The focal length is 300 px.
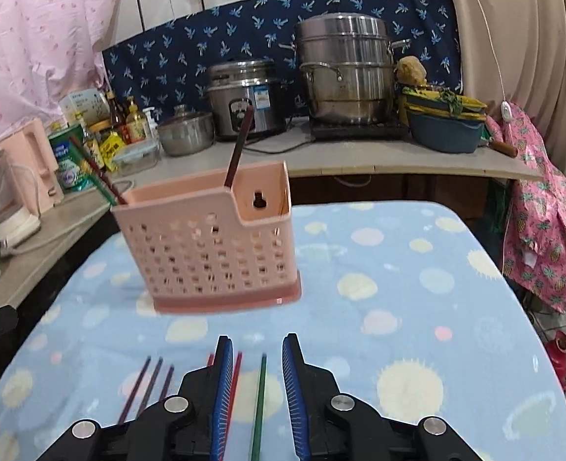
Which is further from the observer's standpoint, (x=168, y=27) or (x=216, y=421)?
(x=168, y=27)

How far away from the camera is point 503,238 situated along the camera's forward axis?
75.6 cm

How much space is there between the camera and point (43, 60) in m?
0.705

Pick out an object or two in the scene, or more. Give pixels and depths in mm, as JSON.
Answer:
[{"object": "green chopstick", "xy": [254, 447], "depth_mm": 192}]

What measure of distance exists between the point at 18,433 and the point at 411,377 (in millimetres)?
421

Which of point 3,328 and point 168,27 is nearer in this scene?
point 3,328

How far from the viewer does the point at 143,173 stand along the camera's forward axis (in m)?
0.802

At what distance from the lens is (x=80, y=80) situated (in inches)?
36.65

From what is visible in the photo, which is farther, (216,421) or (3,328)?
(3,328)

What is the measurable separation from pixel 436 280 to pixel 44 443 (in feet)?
1.583

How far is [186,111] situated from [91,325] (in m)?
0.754

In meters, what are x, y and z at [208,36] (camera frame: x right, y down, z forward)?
(-0.263, -0.761, 0.986)

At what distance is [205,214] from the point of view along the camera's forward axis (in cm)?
28.1

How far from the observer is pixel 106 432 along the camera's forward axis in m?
0.056

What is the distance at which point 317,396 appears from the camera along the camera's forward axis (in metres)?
0.078

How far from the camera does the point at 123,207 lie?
0.919ft

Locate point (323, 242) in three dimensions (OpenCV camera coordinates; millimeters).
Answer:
(59, 16, 440)

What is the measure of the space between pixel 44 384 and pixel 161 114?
47.46 inches
